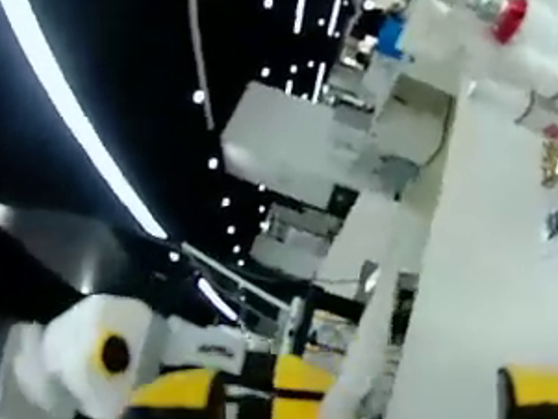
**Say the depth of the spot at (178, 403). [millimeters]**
about 89 mm

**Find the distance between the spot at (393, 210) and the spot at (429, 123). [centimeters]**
about 190.3 cm

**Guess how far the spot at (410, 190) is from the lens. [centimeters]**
about 414.4 cm

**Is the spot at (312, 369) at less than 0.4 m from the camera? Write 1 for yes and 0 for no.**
1

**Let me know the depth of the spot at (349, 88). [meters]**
about 4.746 m

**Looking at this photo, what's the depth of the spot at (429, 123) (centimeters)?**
about 361.6 cm

